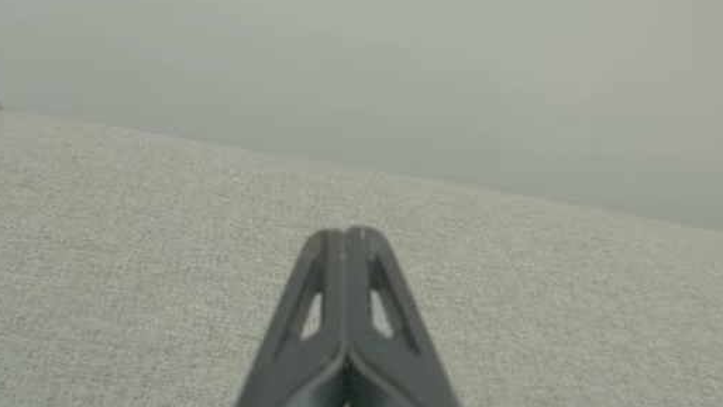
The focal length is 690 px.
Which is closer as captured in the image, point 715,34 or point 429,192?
point 429,192

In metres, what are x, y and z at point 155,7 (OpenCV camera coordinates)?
(-0.197, -0.188, 0.646)

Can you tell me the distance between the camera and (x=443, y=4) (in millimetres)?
645

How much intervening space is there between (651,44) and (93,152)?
51.9 cm

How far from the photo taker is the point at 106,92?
69.0cm

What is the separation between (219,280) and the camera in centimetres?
32.2

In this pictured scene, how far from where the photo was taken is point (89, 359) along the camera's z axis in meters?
0.27

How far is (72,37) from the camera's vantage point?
0.66 m

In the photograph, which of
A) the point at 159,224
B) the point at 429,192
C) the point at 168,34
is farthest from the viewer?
the point at 168,34

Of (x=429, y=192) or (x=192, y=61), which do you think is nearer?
(x=429, y=192)

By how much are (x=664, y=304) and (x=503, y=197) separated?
0.14 meters

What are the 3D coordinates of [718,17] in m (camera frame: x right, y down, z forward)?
(0.329, -0.173, 0.652)

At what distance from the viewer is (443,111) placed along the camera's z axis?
0.70 m

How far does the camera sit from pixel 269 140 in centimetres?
71.5

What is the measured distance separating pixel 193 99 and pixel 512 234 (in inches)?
15.49

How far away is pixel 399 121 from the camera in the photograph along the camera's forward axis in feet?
2.32

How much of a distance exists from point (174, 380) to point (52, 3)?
1.679 ft

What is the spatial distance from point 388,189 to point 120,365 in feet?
0.76

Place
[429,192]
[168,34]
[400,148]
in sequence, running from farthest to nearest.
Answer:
[400,148] > [168,34] > [429,192]

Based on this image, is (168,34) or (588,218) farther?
(168,34)

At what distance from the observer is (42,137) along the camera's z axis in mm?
426

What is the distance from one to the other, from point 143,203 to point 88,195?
3.0 centimetres

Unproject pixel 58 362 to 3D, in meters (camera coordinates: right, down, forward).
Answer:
(-0.119, 0.062, 0.261)
